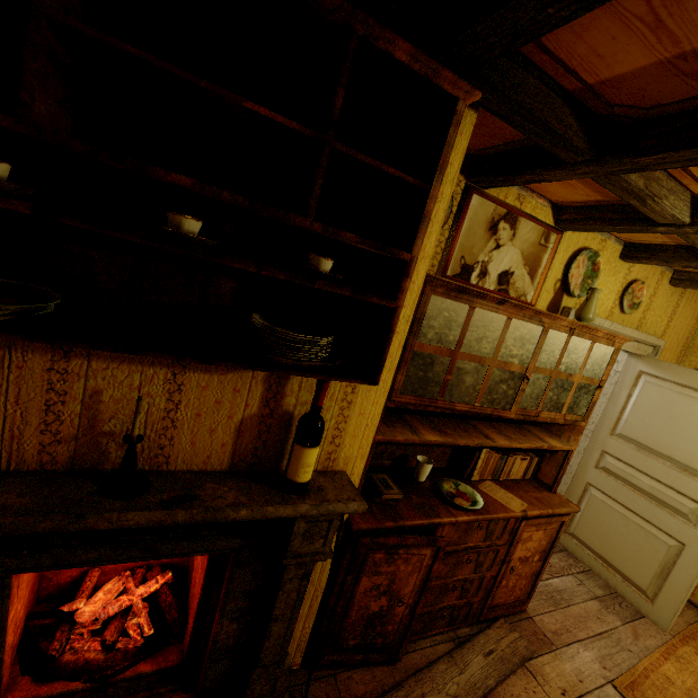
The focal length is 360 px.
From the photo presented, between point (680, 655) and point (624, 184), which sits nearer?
point (624, 184)

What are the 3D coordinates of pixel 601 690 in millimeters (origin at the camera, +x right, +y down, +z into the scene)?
(1641, 2218, 2331)

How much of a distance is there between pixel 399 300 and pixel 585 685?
2959 mm

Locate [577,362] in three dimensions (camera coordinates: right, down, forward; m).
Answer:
(1.49, 0.09, 2.33)

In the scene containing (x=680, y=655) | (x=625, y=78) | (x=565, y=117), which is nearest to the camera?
(x=625, y=78)

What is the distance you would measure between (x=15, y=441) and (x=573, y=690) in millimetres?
3300

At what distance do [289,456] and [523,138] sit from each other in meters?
1.79

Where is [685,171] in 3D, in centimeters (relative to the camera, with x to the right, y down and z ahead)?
(148, -78, 157)

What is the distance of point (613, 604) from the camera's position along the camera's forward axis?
10.3 feet

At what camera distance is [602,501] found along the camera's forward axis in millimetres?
3477

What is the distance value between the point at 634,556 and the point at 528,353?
265cm

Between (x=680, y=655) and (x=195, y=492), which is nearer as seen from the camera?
(x=195, y=492)

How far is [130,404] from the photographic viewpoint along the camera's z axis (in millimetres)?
1223

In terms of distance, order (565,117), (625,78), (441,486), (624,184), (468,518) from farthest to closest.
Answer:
(441,486), (468,518), (624,184), (565,117), (625,78)

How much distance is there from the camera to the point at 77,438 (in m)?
1.19

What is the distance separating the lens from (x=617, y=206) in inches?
84.5

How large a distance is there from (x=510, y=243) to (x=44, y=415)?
8.34ft

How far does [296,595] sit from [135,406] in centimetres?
111

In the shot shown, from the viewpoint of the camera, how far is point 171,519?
1164 millimetres

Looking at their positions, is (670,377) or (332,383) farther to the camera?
(670,377)

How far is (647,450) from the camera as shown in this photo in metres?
3.24

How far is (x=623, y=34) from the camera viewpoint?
0.98 meters

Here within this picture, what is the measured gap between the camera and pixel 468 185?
6.97 ft
